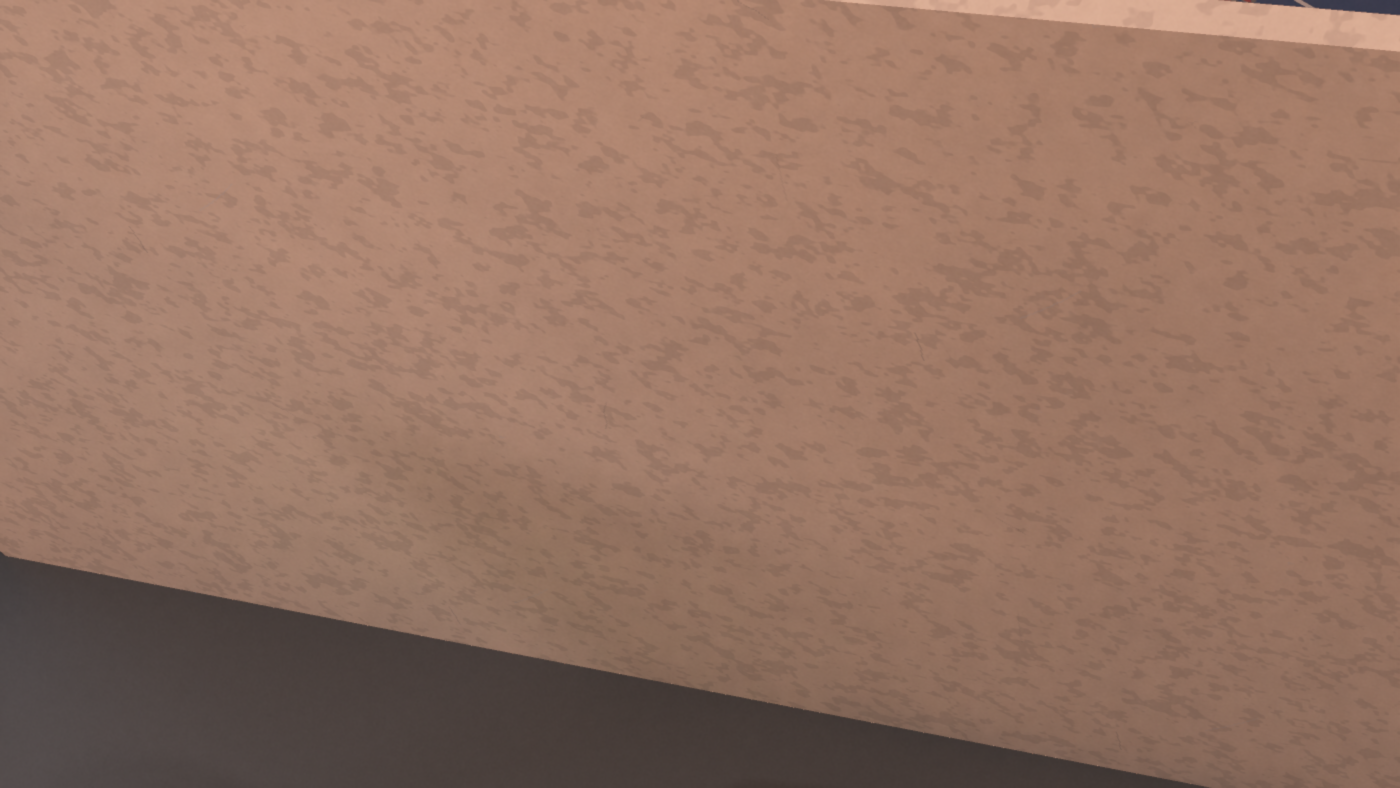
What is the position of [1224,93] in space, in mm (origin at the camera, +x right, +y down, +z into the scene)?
(58, -33, 356)

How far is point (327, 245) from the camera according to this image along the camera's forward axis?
1.539 ft

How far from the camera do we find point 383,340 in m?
0.493

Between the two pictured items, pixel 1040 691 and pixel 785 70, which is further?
pixel 1040 691

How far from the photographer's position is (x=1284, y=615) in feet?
1.550

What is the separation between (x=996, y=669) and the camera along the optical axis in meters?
0.528

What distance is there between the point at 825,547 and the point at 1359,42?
7.24 inches

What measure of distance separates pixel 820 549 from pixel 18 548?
0.674 ft

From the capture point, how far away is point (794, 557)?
51.5 cm

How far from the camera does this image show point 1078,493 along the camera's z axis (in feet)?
1.506

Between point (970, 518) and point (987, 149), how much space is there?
0.349 feet

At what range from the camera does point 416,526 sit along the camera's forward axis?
55.9 cm

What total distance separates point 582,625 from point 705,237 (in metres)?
0.161

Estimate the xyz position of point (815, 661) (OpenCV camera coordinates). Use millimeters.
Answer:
(20, 45, 552)

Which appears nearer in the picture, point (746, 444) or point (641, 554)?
point (746, 444)

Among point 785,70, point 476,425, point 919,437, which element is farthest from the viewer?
point 476,425

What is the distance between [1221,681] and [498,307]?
0.128m

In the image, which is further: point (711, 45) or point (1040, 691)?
point (1040, 691)

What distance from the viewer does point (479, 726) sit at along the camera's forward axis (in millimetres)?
595

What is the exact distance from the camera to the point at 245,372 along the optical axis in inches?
20.57

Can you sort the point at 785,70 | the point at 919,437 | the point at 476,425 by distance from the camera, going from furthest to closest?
the point at 476,425, the point at 919,437, the point at 785,70

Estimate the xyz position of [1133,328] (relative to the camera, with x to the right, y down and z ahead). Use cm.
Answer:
(5.5, -0.8, 41.1)

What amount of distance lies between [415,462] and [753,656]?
0.233ft
